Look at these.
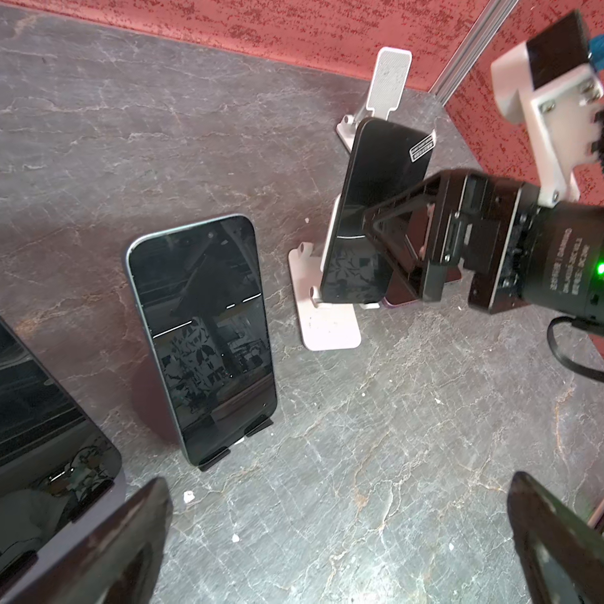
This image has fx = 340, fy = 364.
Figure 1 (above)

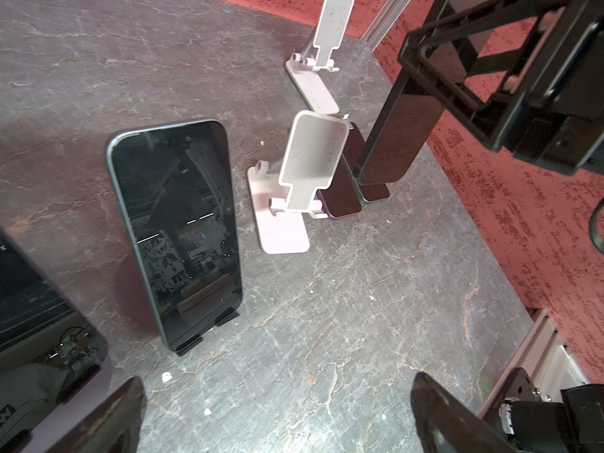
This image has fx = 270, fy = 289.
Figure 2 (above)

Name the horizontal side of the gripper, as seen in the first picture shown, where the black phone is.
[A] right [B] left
B
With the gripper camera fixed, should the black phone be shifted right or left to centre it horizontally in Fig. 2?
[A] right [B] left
A
